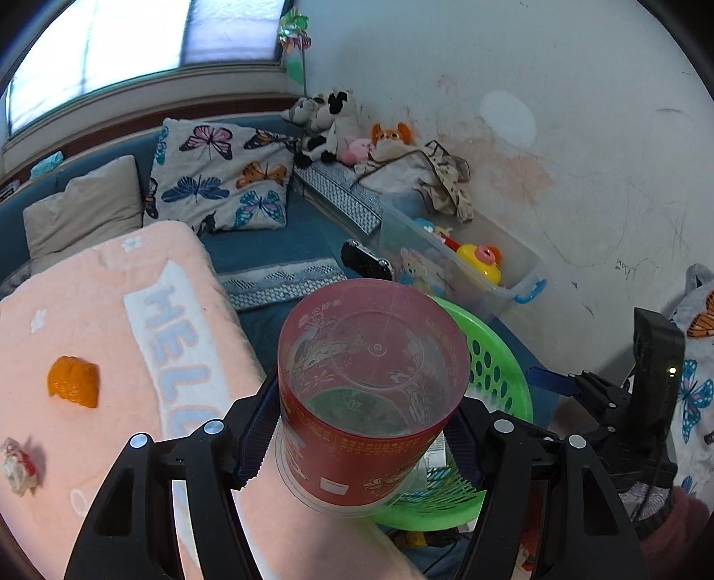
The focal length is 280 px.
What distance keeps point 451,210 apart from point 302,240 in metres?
0.52

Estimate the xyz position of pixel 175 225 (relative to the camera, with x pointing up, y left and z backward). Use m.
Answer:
(0.133, 0.307, -0.381)

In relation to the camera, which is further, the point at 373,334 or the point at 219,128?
the point at 219,128

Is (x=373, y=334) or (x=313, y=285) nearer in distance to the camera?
(x=373, y=334)

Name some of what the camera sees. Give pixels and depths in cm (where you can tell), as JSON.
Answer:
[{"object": "green basket", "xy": [496, 370], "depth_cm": 31.7}, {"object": "orange peel", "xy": [74, 387]}, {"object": "crumpled wrapper", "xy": [19, 465]}, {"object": "pink blanket", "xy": [112, 312]}, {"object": "red plastic cup", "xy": [366, 393], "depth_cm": 6.7}]

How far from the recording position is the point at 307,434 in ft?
0.24

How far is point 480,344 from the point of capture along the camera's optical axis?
334 mm

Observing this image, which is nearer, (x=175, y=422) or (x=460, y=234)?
(x=175, y=422)

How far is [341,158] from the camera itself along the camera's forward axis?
98.8 cm

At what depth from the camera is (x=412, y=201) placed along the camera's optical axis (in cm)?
79.1

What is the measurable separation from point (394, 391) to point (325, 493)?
77 mm

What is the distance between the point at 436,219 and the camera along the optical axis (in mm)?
892

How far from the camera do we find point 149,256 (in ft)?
1.05

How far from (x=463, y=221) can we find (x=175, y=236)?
0.76 m

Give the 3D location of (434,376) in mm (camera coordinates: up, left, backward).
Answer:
(-20, -22, -72)

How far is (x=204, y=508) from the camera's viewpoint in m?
0.04

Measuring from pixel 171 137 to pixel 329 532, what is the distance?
1.17 m

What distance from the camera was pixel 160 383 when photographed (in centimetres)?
21.2
